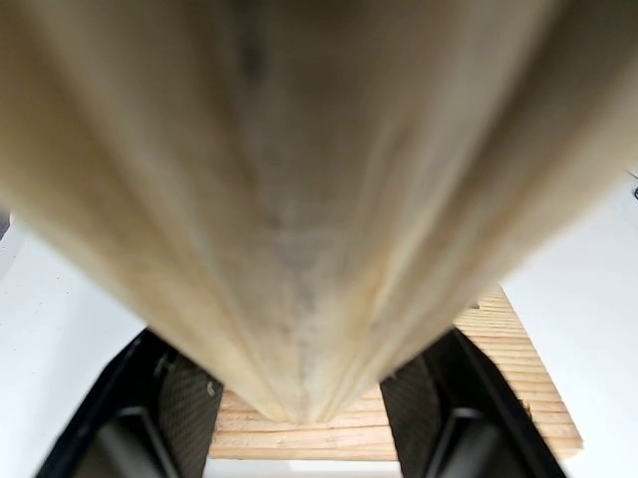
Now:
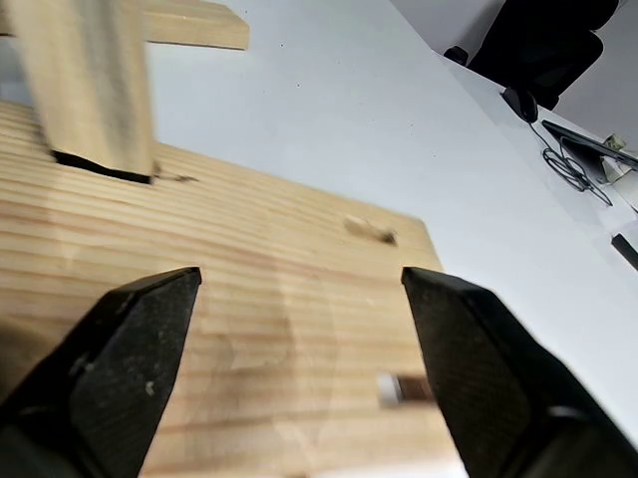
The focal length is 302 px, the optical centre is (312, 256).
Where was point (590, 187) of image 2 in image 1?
out of view
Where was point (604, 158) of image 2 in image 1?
out of view
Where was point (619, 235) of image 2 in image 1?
out of view
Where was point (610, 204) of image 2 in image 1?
out of view
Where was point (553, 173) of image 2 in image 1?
out of view
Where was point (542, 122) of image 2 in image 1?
out of view
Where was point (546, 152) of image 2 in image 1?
out of view
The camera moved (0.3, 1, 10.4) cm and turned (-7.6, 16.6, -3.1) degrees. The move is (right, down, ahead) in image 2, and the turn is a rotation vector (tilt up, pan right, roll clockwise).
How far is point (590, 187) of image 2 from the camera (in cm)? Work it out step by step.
Same point in image 1: out of view, so can't triangulate
Depth by eye ≈ 53.9 cm
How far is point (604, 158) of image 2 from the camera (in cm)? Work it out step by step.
Same point in image 1: out of view, so can't triangulate
Depth by eye ≈ 68.8 cm
